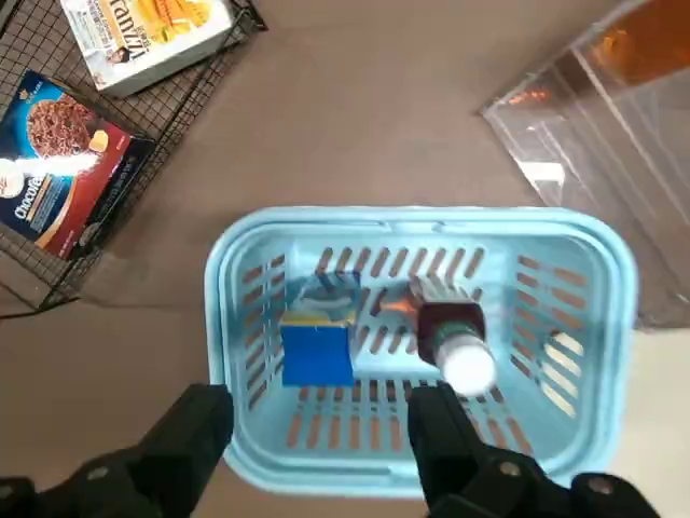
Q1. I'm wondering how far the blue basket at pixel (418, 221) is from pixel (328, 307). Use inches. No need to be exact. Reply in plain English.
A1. The segment joining pixel (328, 307) and the blue basket at pixel (418, 221) has a length of 4 inches.

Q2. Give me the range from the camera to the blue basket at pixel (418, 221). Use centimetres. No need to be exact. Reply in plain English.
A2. Measured from the camera, the blue basket at pixel (418, 221) is 31 centimetres away.

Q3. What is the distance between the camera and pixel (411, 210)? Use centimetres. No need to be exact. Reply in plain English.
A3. Seen from the camera, pixel (411, 210) lies at a depth of 30 centimetres.

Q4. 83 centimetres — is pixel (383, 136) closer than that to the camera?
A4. yes

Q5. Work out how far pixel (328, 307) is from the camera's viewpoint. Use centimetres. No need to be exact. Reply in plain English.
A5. Pixel (328, 307) lies at roughly 36 centimetres from the camera.

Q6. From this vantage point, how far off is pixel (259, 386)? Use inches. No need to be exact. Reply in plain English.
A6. The distance between the lens and pixel (259, 386) is 15 inches.

